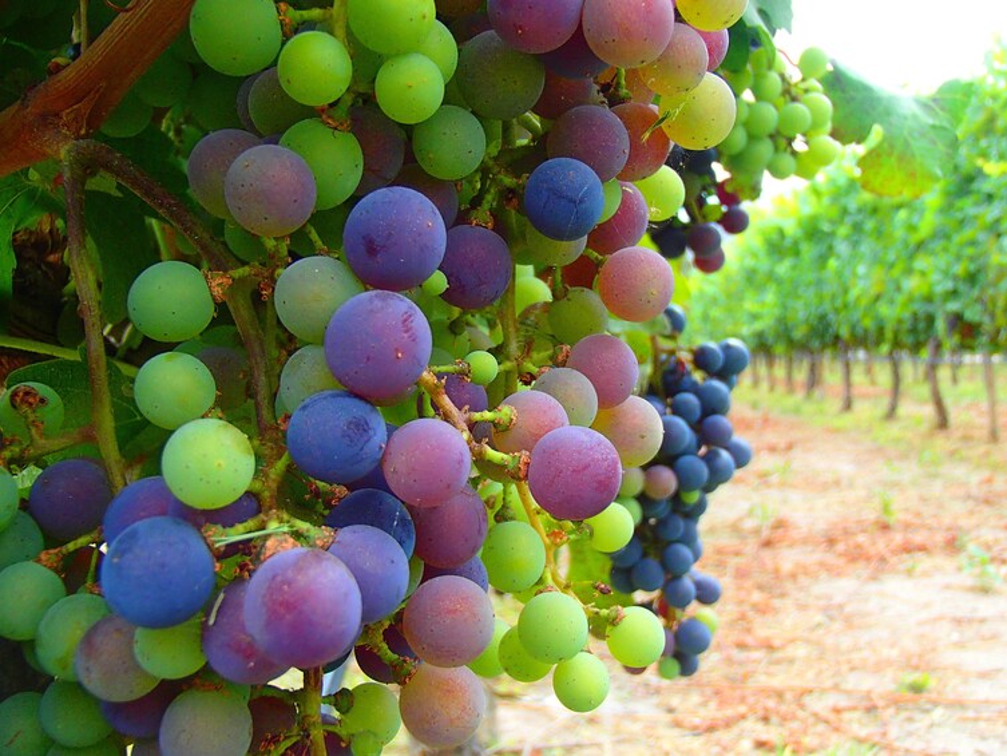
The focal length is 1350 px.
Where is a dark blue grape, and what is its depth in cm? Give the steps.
Position in the image: (158, 573)
Opposite edges: (111, 606), (202, 539)
Size in pixels = √((202 - 111)² + (606 - 539)²) = 113 px
Physical size ≈ 1.4 cm
Distance from the camera = focal length × physical size / size in pixels = 1350 × 1.4 / 113 = 16.7 cm
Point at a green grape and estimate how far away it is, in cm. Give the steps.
Position in the image: (207, 463)
Opposite edges: (161, 466), (254, 460)
Size in pixels = √((254 - 161)² + (466 - 460)²) = 93 px
Physical size ≈ 1.2 cm
Distance from the camera = focal length × physical size / size in pixels = 1350 × 1.2 / 93 = 17.4 cm
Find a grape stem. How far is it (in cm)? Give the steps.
Position in the image: (90, 313)
Opposite edges: (68, 147), (114, 490)
Size in pixels = √((114 - 68)² + (490 - 147)²) = 346 px
Physical size ≈ 5.3 cm
Distance from the camera = focal length × physical size / size in pixels = 1350 × 5.3 / 346 = 20.7 cm
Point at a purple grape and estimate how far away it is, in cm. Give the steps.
Position in the image: (302, 608)
Opposite edges: (280, 553), (326, 663)
Size in pixels = √((326 - 280)² + (663 - 553)²) = 119 px
Physical size ≈ 1.5 cm
Distance from the camera = focal length × physical size / size in pixels = 1350 × 1.5 / 119 = 17.0 cm
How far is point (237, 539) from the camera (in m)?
0.17
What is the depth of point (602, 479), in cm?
19.6
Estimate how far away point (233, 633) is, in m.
0.17
